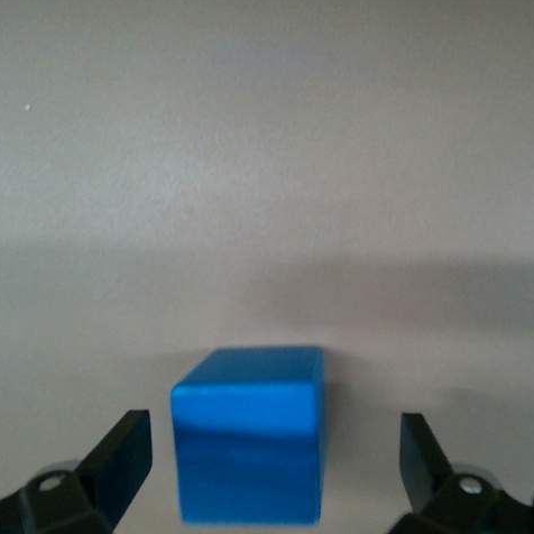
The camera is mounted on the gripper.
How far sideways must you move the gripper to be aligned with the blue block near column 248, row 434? Left 0.9 centimeters
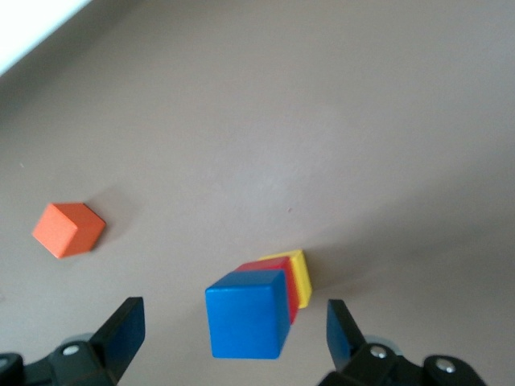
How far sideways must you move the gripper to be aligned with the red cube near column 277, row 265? Right 2.7 centimeters
